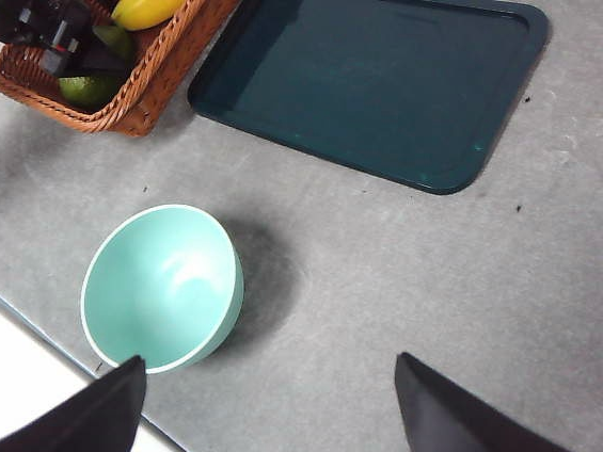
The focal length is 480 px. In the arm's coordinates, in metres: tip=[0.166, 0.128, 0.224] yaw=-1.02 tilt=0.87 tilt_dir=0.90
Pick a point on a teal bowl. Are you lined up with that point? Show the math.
Teal bowl: at (160, 289)
Where the gripper would land if lowered vertically: (395, 433)
Offset right in the picture ≈ -0.170 m
Offset up in the picture ≈ 0.110 m
Picture right, in the arm's axes = (cos(yaw), sin(yaw)) = (cos(-1.02), sin(-1.02)) = (0.523, -0.852)
Picture up, in the arm's axes = (-sin(yaw), cos(yaw)) = (0.852, 0.523)
Move = offset right × picture right + offset up × picture up = -0.170 × (0.523, -0.852) + 0.110 × (0.852, 0.523) = (0.005, 0.202) m
New position = tip + move = (0.166, 0.128) + (0.005, 0.202) = (0.171, 0.330) m
Length of the move = √(0.005² + 0.202²) = 0.202 m
Lined up (within 0.02 m)? 0.202 ≥ 0.02, so no
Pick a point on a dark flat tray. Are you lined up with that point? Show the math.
Dark flat tray: at (379, 86)
Where the gripper would land if lowered vertically: (395, 433)
Offset right in the picture ≈ 0.016 m (measured in the arm's xy plane; from this camera angle, the point appears left of the landing spot)
Offset up in the picture ≈ 0.258 m
Picture right, in the arm's axes = (cos(yaw), sin(yaw)) = (cos(-1.02), sin(-1.02)) = (0.523, -0.852)
Picture up, in the arm's axes = (-sin(yaw), cos(yaw)) = (0.852, 0.523)
Move = offset right × picture right + offset up × picture up = 0.016 × (0.523, -0.852) + 0.258 × (0.852, 0.523) = (0.228, 0.121) m
New position = tip + move = (0.166, 0.128) + (0.228, 0.121) = (0.394, 0.249) m
Length of the move = √(0.228² + 0.121²) = 0.258 m
Lined up (within 0.02 m)? 0.258 ≥ 0.02, so no
